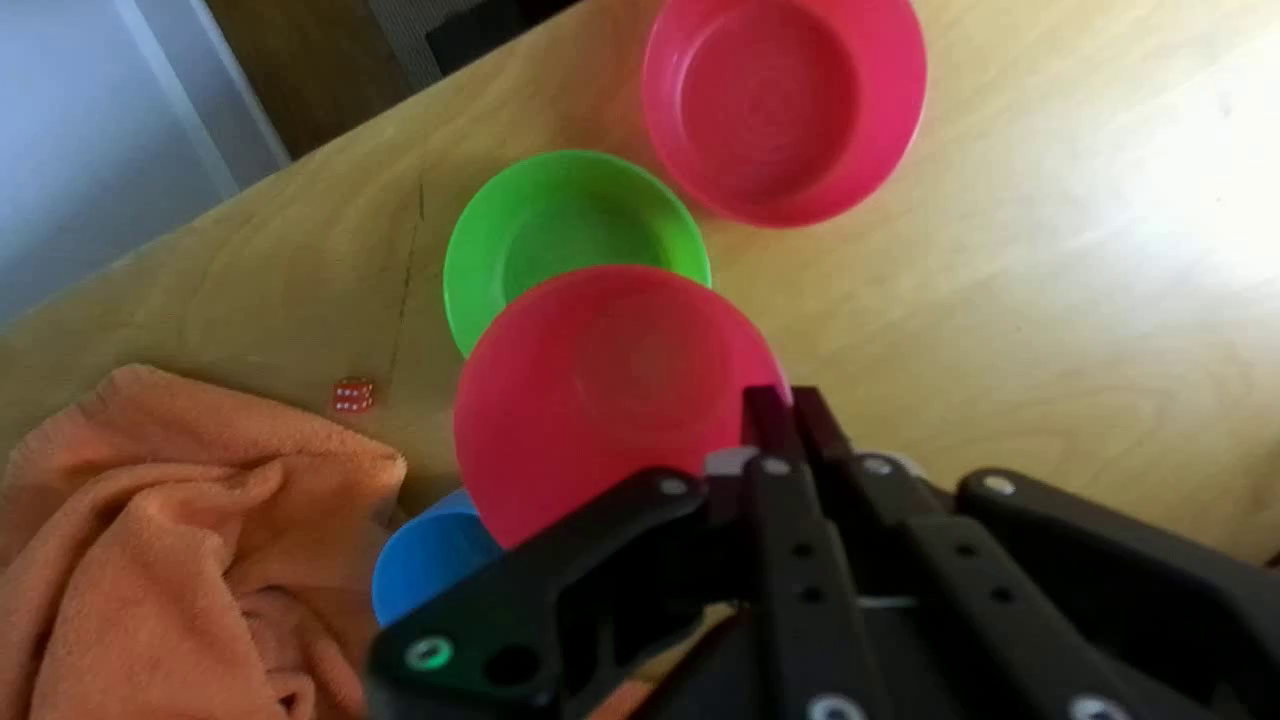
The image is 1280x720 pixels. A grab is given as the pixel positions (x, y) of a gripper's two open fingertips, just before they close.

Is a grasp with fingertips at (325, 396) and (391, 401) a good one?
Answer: Yes

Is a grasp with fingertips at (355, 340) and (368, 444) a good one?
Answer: No

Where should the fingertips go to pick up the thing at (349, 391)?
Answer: [[322, 390], [394, 395]]

